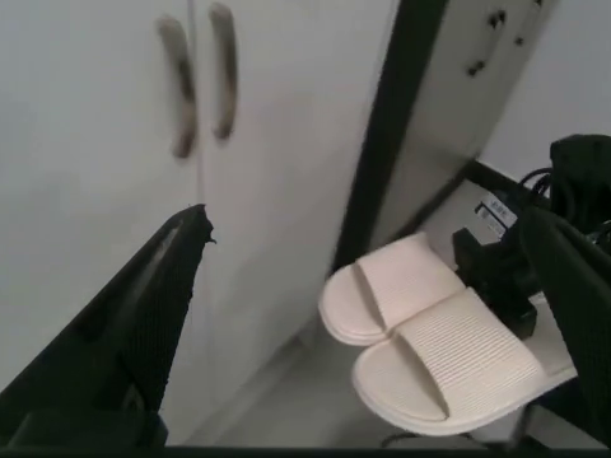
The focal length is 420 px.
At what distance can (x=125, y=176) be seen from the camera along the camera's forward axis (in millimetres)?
298

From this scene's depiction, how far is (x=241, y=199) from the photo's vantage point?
0.426 metres

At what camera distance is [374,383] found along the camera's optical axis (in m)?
0.316

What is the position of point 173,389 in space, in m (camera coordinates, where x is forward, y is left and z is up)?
(0.481, 0.151, -0.185)

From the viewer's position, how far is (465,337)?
30.7 centimetres

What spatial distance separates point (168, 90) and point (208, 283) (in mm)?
207

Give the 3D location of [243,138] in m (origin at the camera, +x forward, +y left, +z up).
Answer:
(0.392, 0.058, 0.085)

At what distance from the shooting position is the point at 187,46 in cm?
29.8

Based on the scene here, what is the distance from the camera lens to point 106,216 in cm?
29.9

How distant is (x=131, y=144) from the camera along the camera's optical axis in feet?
0.959

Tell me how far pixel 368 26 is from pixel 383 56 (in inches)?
2.03

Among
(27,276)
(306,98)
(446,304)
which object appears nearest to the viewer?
(27,276)

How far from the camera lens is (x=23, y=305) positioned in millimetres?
273

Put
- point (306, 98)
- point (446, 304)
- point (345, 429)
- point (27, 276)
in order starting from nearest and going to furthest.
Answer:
point (27, 276) → point (446, 304) → point (306, 98) → point (345, 429)

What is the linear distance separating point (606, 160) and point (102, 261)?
14.83 inches

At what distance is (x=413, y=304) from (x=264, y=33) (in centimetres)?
26.7

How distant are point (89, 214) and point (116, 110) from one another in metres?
0.072

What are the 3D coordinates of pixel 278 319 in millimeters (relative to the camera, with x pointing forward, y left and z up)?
(640, 42, -140)

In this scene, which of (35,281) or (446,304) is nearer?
(35,281)

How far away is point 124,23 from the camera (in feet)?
0.836

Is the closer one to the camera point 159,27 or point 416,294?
point 159,27

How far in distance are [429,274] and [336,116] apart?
259 mm

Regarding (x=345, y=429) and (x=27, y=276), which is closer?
(x=27, y=276)
